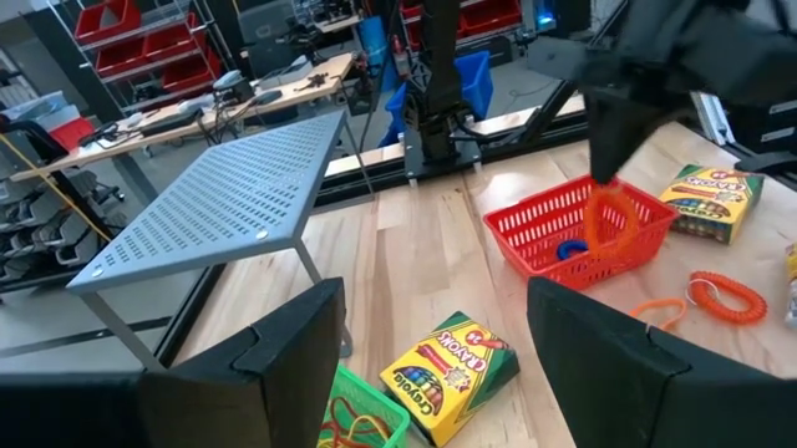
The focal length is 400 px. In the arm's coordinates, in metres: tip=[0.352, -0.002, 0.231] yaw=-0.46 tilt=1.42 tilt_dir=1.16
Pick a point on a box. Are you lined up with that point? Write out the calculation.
Box: pixel (457, 366)
Going straight down, the gripper lands: below the picture
Error right in the picture ~ -0.025 m
Error up in the picture ~ 0.150 m
Picture right, in the arm's axes = (cos(yaw), sin(yaw)) = (cos(-0.46), sin(-0.46)) = (0.896, -0.444)
Picture up, in the arm's axes = (-sin(yaw), cos(yaw)) = (0.444, 0.896)
Move = error right * picture right + error up * picture up = -0.025 * (0.896, -0.444) + 0.150 * (0.444, 0.896) = (0.044, 0.145) m
Target = tip + move = (0.352, -0.002) + (0.044, 0.145) = (0.396, 0.143) m
Length of the move = sqrt(0.044**2 + 0.145**2) = 0.152 m
Lined up (within 0.02 m)? 0.152 >= 0.02, so no
